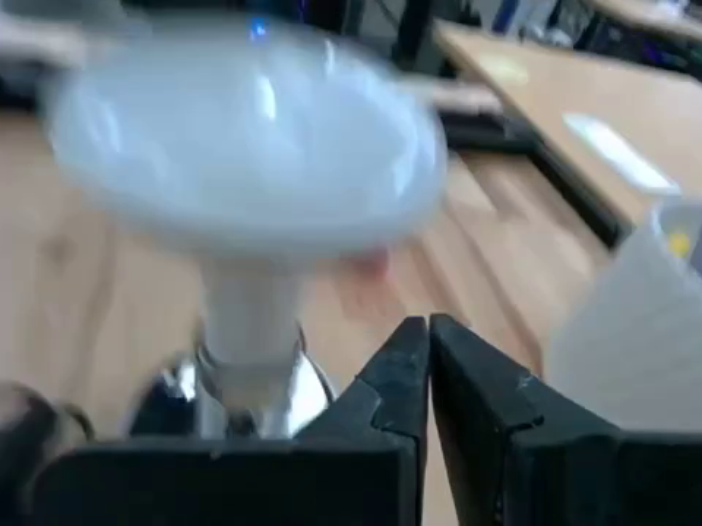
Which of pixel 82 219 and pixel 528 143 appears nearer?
pixel 82 219

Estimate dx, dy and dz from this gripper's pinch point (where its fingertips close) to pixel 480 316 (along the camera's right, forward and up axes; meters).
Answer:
(0.070, 0.212, -0.018)

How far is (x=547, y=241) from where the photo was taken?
40.6cm

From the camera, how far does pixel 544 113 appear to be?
648 millimetres

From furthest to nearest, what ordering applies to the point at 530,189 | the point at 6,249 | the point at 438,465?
the point at 530,189 > the point at 6,249 > the point at 438,465

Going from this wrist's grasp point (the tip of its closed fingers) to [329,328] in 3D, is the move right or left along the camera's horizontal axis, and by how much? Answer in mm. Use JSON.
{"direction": "left", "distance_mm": 31}

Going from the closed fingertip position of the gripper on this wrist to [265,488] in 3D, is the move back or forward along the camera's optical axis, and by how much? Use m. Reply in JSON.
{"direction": "back", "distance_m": 0.073}

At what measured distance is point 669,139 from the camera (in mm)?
700

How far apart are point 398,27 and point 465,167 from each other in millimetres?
2479

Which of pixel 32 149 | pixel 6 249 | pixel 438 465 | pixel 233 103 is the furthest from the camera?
pixel 32 149

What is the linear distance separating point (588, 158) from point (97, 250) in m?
0.54

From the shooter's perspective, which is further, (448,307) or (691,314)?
(448,307)

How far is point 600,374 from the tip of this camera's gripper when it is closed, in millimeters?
170

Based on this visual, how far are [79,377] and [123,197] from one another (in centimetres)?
16.0

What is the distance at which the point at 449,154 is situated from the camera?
480 millimetres

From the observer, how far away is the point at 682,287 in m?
0.19

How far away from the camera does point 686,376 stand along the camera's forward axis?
0.646 feet

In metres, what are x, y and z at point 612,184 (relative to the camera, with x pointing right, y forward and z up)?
(0.306, 0.532, 0.092)

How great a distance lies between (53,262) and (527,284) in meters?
0.31

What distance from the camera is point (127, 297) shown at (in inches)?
10.57

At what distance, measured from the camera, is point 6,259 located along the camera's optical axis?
269 mm

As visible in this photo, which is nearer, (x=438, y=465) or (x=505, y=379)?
(x=505, y=379)

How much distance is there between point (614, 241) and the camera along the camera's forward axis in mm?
415

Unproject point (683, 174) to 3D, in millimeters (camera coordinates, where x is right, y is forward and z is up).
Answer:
(457, 614, 122)

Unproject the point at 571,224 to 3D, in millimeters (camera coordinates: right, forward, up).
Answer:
(211, 438, 37)

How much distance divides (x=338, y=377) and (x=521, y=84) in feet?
2.06

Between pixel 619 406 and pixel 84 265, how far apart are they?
29.7cm
